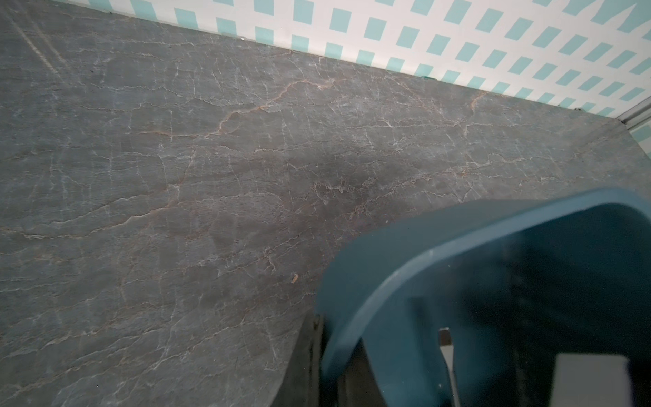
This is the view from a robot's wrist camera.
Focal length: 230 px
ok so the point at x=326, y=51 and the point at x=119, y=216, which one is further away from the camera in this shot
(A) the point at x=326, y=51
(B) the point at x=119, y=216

(A)

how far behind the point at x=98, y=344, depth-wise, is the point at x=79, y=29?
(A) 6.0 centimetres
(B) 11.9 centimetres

(B)

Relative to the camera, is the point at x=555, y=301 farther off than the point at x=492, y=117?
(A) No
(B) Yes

(A)

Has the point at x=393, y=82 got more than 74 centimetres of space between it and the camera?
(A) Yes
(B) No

(B)

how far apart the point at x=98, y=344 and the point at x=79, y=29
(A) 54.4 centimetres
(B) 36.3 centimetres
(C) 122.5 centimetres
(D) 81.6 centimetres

(B)

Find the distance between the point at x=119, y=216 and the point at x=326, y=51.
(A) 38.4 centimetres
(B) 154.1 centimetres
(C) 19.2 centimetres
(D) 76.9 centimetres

(A)

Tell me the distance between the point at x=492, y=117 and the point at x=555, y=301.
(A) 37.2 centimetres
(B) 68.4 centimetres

(A)

